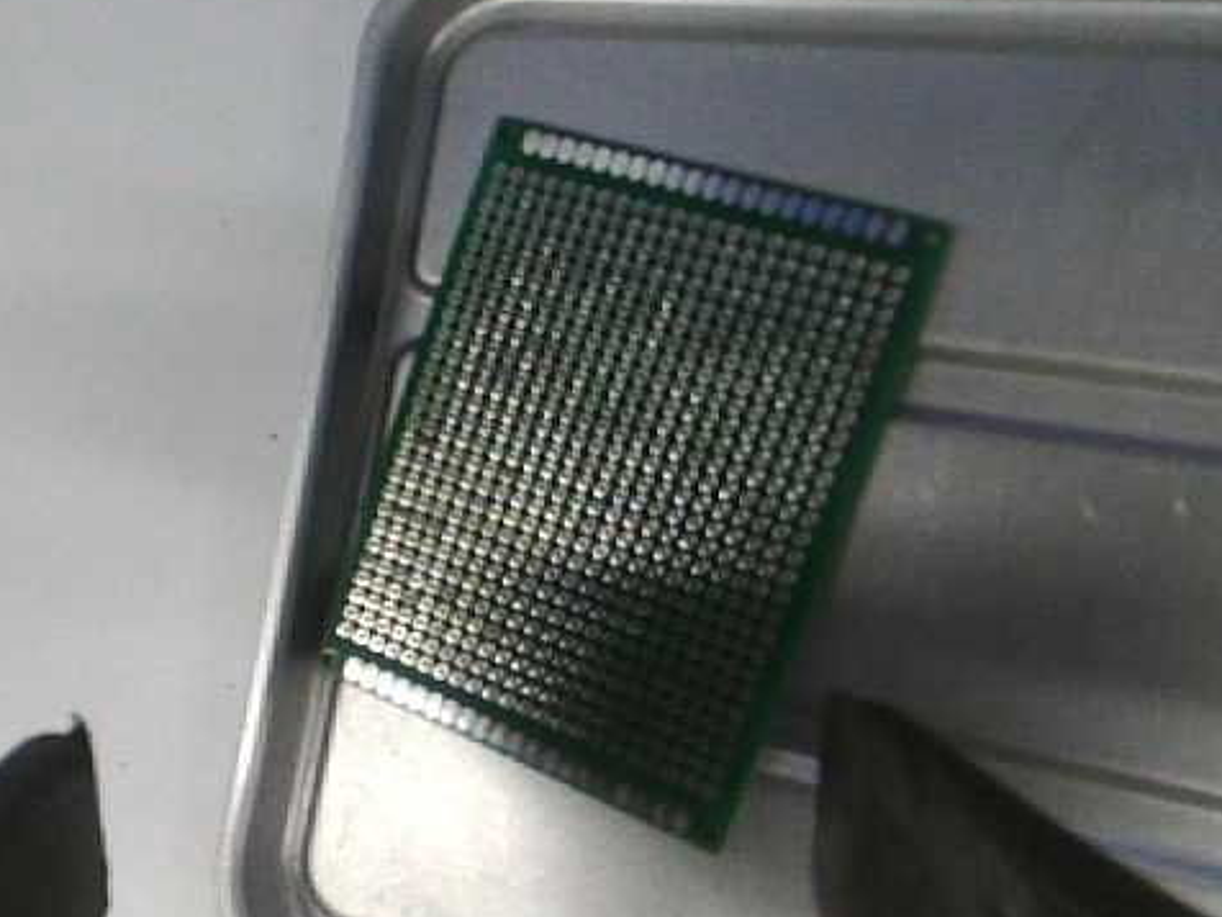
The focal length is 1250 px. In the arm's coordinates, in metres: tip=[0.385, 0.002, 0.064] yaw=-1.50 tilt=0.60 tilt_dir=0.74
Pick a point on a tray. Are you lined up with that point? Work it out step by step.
Tray: pixel (1048, 586)
Spot straight below the gripper: (588, 752)
Gap right in the image ~ 0.052 m
Gap up in the image ~ 0.019 m
Image right, in the arm's axes = (cos(yaw), sin(yaw)) = (cos(-1.50), sin(-1.50)) = (0.071, -0.997)
Image up, in the arm's axes = (-sin(yaw), cos(yaw)) = (0.997, 0.071)
Move = gap right * image right + gap up * image up = 0.052 * (0.071, -0.997) + 0.019 * (0.997, 0.071) = (0.023, -0.050) m
Target = tip + move = (0.385, 0.002) + (0.023, -0.050) = (0.408, -0.048) m
Distance to move = sqrt(0.023**2 + (-0.050)**2) = 0.055 m
Lined up (within 0.02 m)? 0.055 >= 0.02, so no
